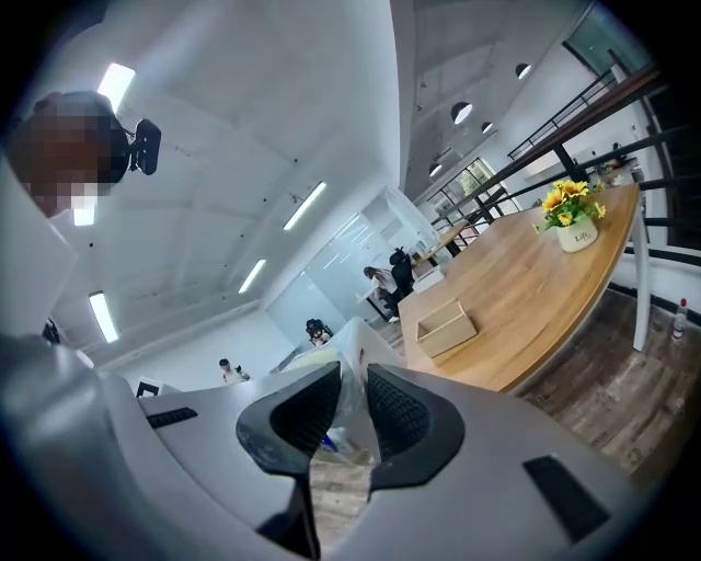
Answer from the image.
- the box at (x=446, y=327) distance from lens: 40 cm
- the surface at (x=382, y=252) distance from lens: 375 cm
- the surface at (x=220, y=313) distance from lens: 365 cm
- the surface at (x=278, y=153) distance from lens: 236 cm
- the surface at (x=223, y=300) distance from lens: 390 cm
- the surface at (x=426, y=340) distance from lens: 44 cm
